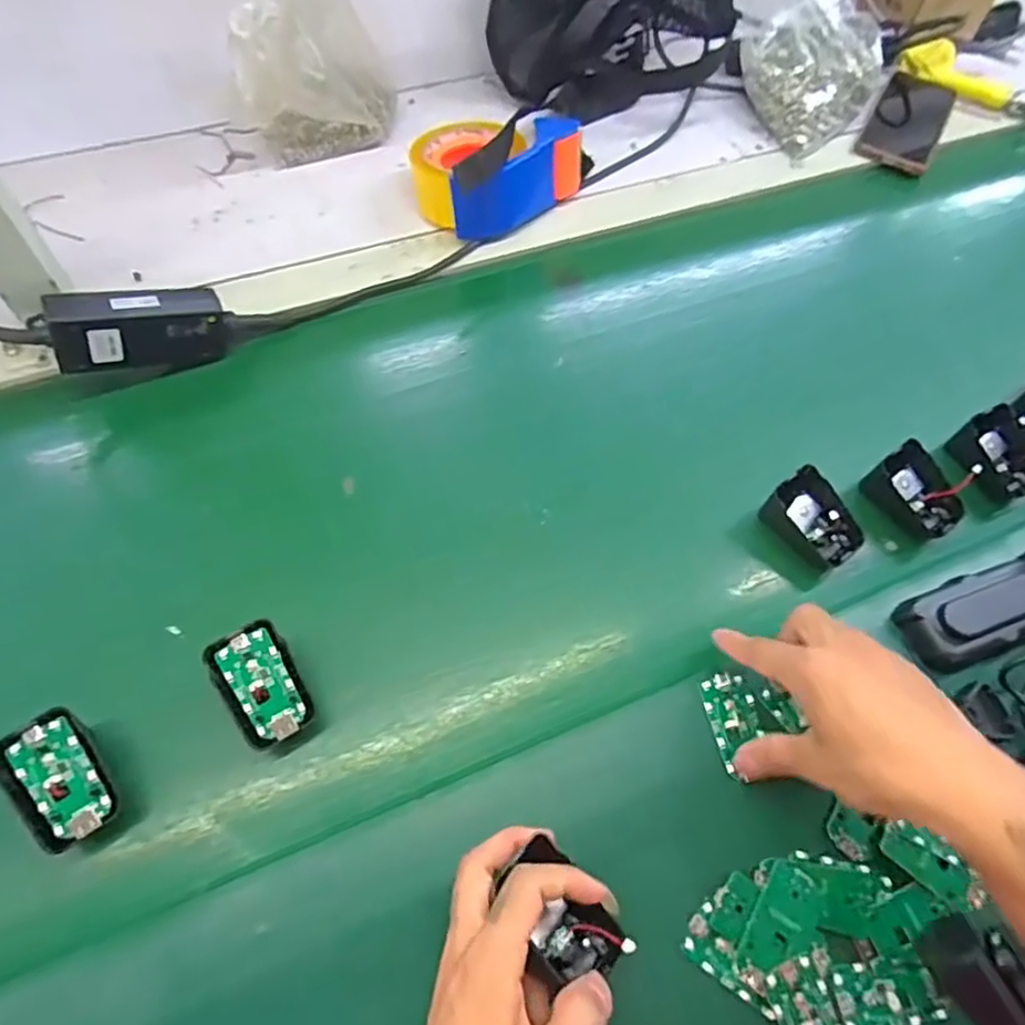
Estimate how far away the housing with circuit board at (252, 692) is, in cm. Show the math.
Endpoints: (232, 633), (290, 739)
True span ≈ 7.1 cm
Span in the image = √((290 − 232)² + (739 − 633)²) = 121 px
Focal length ≈ 670 px
Distance from the camera = focal length × true span / span in the image = 670 × 7.1 / 121 = 39.3 cm
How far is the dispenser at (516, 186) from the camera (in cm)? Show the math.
Endpoints: (410, 170), (582, 170)
True span ≈ 16.0 cm
Span in the image = 582 − 410 = 172 px
Distance from the camera = focal length × true span / span in the image = 670 × 16.0 / 172 = 62.3 cm
